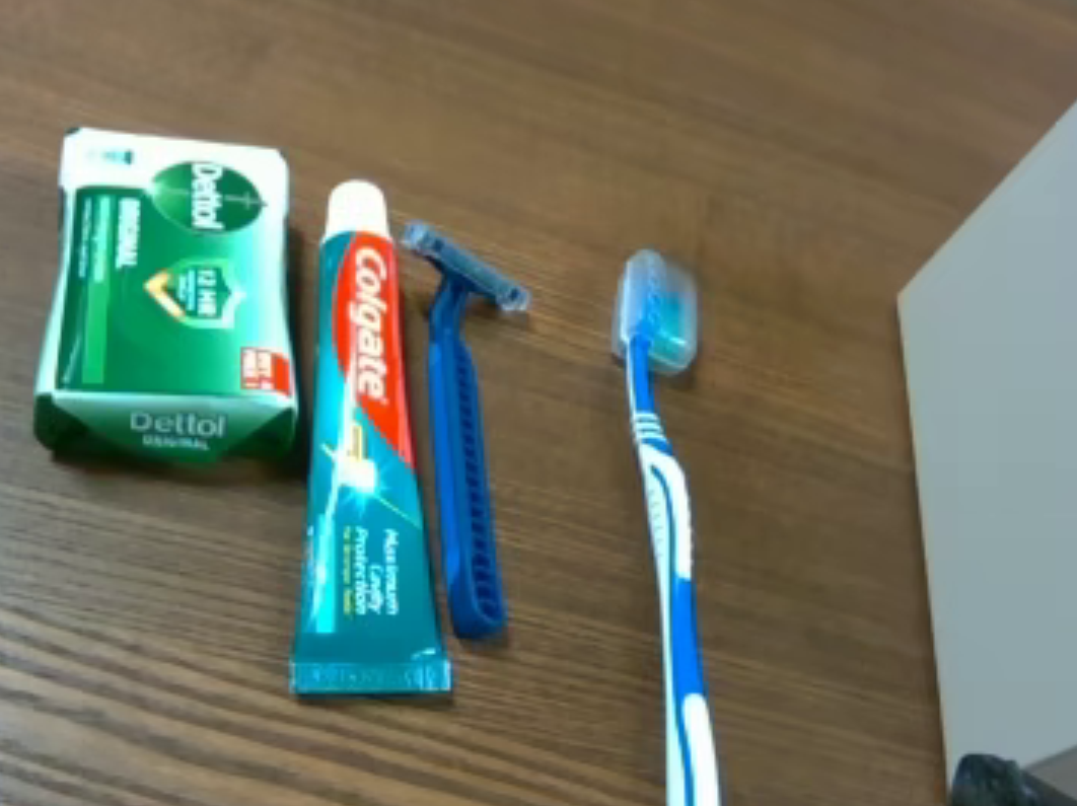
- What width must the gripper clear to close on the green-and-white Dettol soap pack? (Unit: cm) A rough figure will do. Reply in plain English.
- To fit around the green-and-white Dettol soap pack, the fingers should spread 5 cm.
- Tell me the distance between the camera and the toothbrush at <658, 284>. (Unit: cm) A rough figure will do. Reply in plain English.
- The toothbrush at <658, 284> sits 30 cm from the camera.
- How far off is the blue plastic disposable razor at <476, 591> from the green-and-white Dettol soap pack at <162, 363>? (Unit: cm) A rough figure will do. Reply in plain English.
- Measured in 3D, the distance from the green-and-white Dettol soap pack at <162, 363> to the blue plastic disposable razor at <476, 591> is 9 cm.
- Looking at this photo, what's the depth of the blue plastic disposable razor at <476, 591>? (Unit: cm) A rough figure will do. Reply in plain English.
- Looking through the camera, the blue plastic disposable razor at <476, 591> is about 23 cm away.
